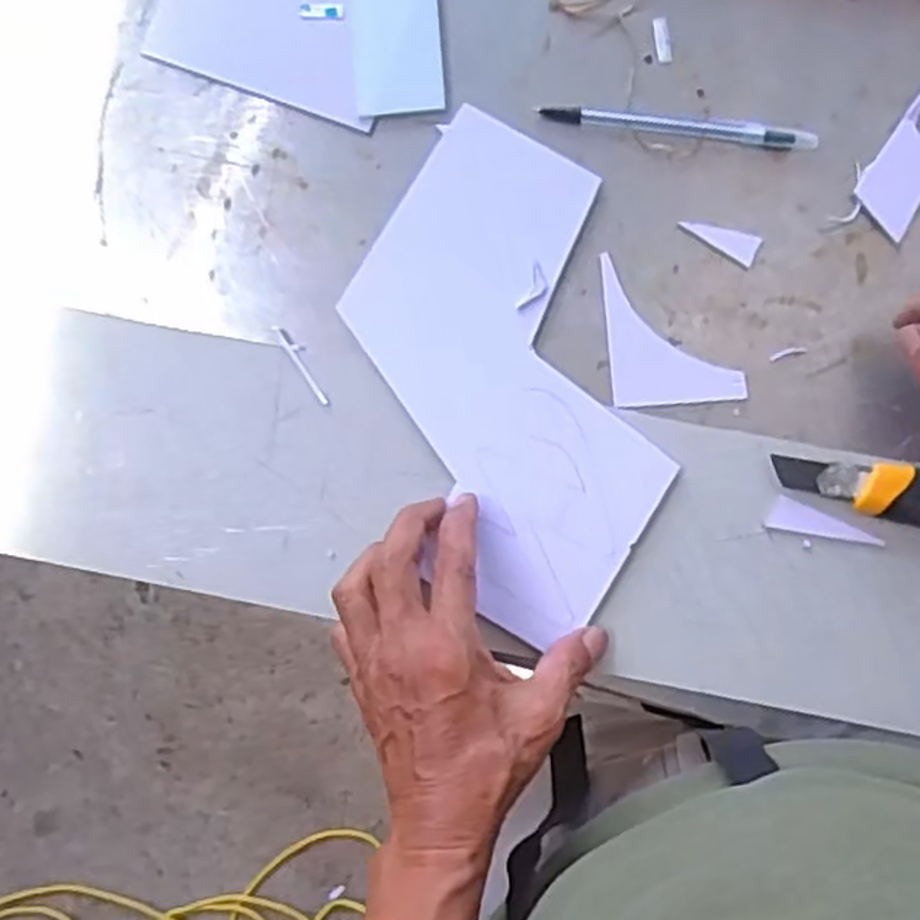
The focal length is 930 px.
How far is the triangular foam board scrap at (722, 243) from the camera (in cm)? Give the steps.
Opposite edges: (678, 222), (755, 257)
Real span parallel to the image plane ≈ 4.6 cm
Apparent span = √((755 − 678)² + (257 − 222)²) = 85 px
Distance = focal length × real span / apparent span = 930 × 4.6 / 85 = 50.3 cm
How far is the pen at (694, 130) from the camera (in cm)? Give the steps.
Opposite edges: (534, 109), (818, 143)
Real span parallel to the image plane ≈ 15.6 cm
Apparent span = √((818 − 534)² + (143 − 109)²) = 286 px
Distance = focal length × real span / apparent span = 930 × 15.6 / 286 = 50.7 cm
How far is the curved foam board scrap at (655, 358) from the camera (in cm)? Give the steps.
Opposite edges: (612, 262), (613, 403)
Real span parallel to the image plane ≈ 7.6 cm
Apparent span = √((613 − 612)² + (403 − 262)²) = 141 px
Distance = focal length × real span / apparent span = 930 × 7.6 / 141 = 50.1 cm
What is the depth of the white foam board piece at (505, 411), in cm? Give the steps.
Opposite edges: (425, 159), (619, 573)
Real span parallel to the image plane ≈ 24.5 cm
Apparent span = √((619 − 425)² + (573 − 159)²) = 457 px
Distance = focal length × real span / apparent span = 930 × 24.5 / 457 = 49.9 cm
